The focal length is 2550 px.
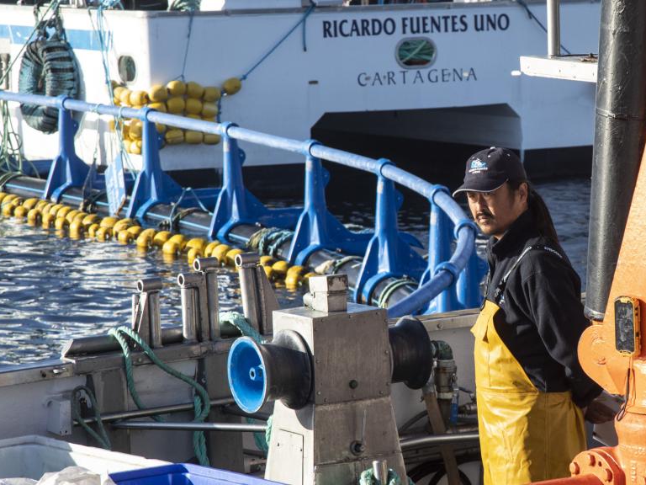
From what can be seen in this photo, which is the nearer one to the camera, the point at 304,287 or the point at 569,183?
the point at 304,287

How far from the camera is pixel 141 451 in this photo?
10776mm

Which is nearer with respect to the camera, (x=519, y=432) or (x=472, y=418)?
(x=519, y=432)

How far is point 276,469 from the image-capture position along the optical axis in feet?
25.3

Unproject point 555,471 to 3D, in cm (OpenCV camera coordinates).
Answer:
(73, 72, 802)

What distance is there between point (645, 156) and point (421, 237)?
2502cm

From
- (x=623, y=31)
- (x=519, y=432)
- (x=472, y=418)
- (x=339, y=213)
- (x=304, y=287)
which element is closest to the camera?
(x=623, y=31)

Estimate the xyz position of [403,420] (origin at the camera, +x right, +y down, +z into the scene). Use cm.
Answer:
(35, 77, 1107)

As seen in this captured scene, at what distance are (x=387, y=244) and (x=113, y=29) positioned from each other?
15.5m

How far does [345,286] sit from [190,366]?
3556mm

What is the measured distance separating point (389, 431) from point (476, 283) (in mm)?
10672

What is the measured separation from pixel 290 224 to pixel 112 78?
998 cm

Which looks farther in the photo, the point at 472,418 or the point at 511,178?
the point at 472,418

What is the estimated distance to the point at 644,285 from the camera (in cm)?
613

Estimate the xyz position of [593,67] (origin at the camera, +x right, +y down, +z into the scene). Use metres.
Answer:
(0.93, -0.60, 8.74)

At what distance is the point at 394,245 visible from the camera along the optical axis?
69.0 feet

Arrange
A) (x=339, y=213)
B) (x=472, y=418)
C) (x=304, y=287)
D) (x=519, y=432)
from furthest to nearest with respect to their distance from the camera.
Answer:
1. (x=339, y=213)
2. (x=304, y=287)
3. (x=472, y=418)
4. (x=519, y=432)

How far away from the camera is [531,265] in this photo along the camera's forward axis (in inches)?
304

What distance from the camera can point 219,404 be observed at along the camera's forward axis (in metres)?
11.0

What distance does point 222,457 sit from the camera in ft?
35.7

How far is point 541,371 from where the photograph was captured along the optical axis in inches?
309

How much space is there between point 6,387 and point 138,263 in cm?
1613

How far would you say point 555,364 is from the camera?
7.87 meters
